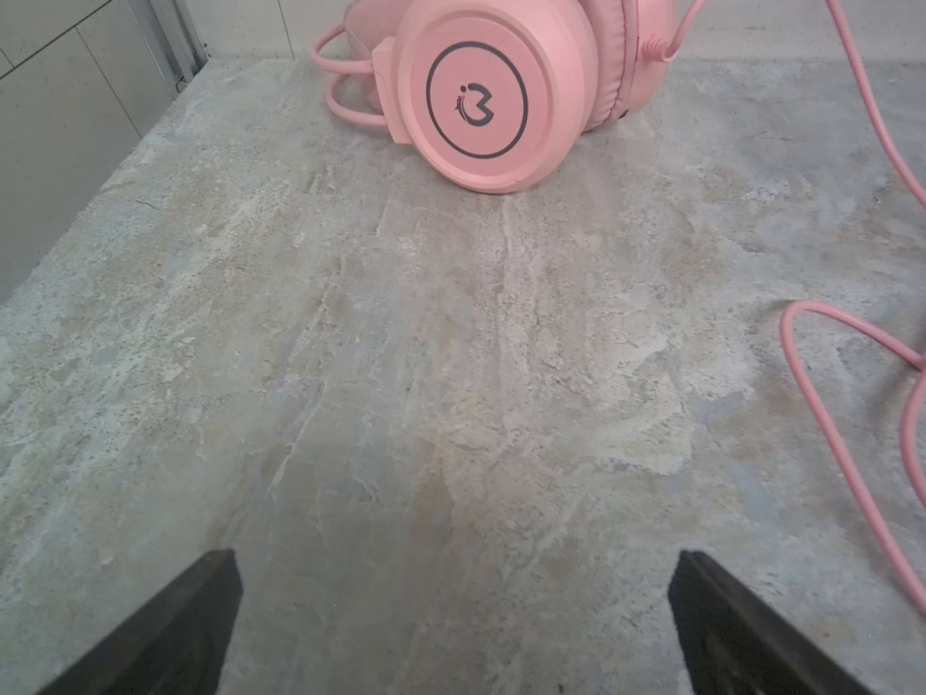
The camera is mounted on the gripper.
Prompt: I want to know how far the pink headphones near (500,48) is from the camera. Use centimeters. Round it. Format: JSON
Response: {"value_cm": 20}

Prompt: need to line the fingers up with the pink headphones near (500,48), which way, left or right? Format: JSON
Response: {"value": "right"}

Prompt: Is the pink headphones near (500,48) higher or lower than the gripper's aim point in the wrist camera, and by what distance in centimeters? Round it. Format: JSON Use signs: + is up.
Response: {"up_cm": 9}

